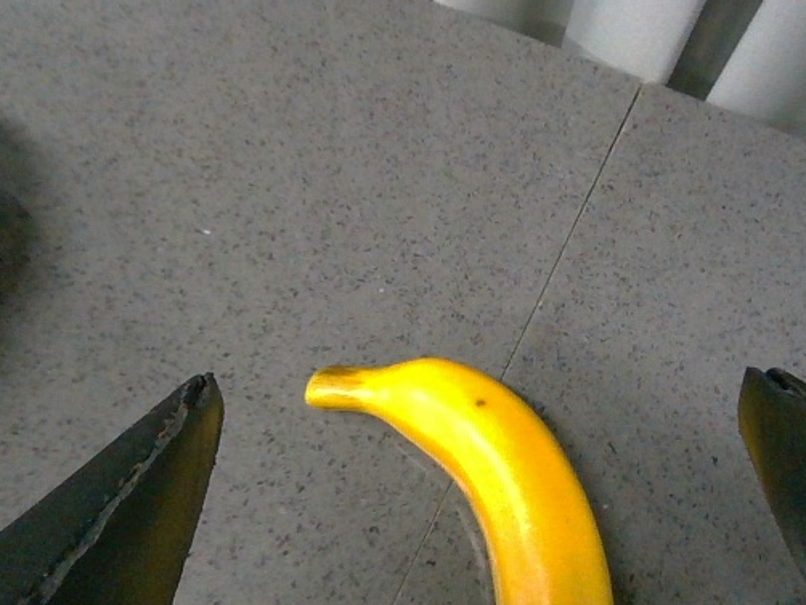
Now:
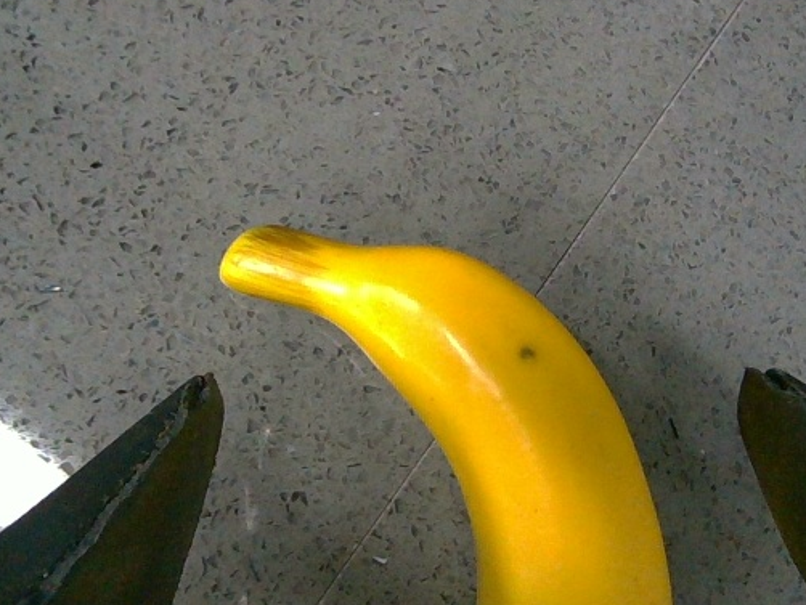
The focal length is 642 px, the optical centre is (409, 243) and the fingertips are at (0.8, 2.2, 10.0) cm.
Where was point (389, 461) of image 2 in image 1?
[426, 498]
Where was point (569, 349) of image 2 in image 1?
[507, 397]
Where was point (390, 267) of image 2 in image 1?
[398, 373]
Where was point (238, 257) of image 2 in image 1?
[313, 386]
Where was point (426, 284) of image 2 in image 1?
[419, 378]
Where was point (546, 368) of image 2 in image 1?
[493, 409]
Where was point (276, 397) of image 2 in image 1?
[350, 470]
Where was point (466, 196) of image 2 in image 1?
[445, 327]
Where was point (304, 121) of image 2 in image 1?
[339, 304]
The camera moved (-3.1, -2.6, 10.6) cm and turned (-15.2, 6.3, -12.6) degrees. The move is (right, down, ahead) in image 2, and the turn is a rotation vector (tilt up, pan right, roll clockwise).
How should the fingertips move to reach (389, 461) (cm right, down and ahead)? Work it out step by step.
In image 1: (426, 498)
Lens distortion: small
With the camera's turn undone = (426, 498) rotated by (15.2, -6.3, 12.6) degrees = (322, 308)
Parallax in y = 308 - 461 = -153 px
Pixels from centre = 308 - 243 = 65 px
Depth = (focal length * move down - pixels from centre * move ahead) / parallax = (642 * (-2.6) - 65 * 10.6) / (-153) = (-1669.2 - 689) / (-153) = -2358.2 / (-153) = 15.4 cm
Right of the camera = (x - centre x) * depth / focal length = (389 - 409) * 15.4 / 642 = -0.5 cm
Down from the camera = (y - centre y) * depth / focal length = (461 - 243) * 15.4 / 642 = 5.2 cm
From the fingertips = (right, down, depth) - fingertips = (-0.5, 5.2, 15.4) - (0.8, 2.2, 10.0) = (-1.3, 3.0, 5.4) cm
Between the fingers? no
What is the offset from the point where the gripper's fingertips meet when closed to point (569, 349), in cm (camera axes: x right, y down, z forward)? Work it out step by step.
In image 1: (507, 397)
Lens distortion: small
With the camera's turn undone = (507, 397) rotated by (15.2, -6.3, 12.6) degrees = (418, 234)
Parallax in x = 418 - 569 = -151 px
Pixels from centre = 418 - 409 = 9 px
Depth = (focal length * move right - pixels from centre * move ahead) / parallax = (642 * (-3.1) - 9 * 10.6) / (-151) = (-1990.2 - 95.4) / (-151) = -2085.6 / (-151) = 13.8 cm
Right of the camera = (x - centre x) * depth / focal length = (569 - 409) * 13.8 / 642 = 3.4 cm
Down from the camera = (y - centre y) * depth / focal length = (349 - 243) * 13.8 / 642 = 2.3 cm
From the fingertips = (right, down, depth) - fingertips = (3.4, 2.3, 13.8) - (0.8, 2.2, 10.0) = (2.6, 0.1, 3.8) cm
Between the fingers? no
